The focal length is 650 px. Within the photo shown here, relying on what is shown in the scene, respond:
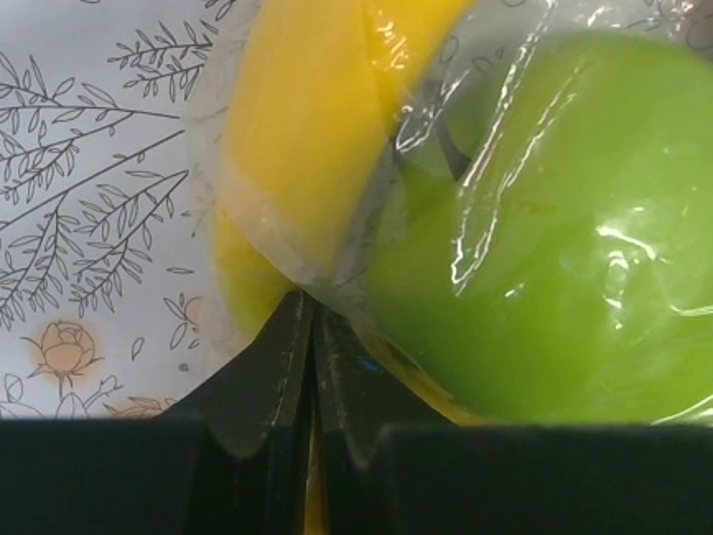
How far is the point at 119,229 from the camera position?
170 mm

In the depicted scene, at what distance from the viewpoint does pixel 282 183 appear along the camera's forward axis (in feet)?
0.47

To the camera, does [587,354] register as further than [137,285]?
No

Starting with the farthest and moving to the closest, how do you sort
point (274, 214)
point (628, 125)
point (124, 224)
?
point (124, 224) → point (274, 214) → point (628, 125)

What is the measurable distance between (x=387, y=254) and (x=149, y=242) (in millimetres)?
69

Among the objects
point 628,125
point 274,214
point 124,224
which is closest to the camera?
point 628,125

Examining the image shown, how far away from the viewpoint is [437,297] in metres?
0.14

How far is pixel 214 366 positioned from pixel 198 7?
10.1 cm

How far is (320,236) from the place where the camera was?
147 mm

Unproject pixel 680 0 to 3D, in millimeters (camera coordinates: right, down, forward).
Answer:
(73, -60, 145)

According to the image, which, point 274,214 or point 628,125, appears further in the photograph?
point 274,214

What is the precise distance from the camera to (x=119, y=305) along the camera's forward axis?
0.596 ft

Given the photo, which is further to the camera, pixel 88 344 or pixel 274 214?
pixel 88 344

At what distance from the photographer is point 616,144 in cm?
12.5

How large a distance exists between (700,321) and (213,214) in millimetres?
115

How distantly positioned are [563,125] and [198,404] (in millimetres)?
89

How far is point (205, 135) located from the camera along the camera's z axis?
0.16m

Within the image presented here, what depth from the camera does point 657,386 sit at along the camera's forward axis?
0.14 meters

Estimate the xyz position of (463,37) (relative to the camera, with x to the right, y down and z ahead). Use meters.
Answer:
(0.024, -0.051, 0.141)

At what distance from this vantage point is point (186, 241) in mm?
172

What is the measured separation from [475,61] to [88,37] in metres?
0.09

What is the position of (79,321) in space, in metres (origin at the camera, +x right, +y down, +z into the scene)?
(-0.081, 0.016, 0.184)

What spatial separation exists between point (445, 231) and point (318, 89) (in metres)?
0.04
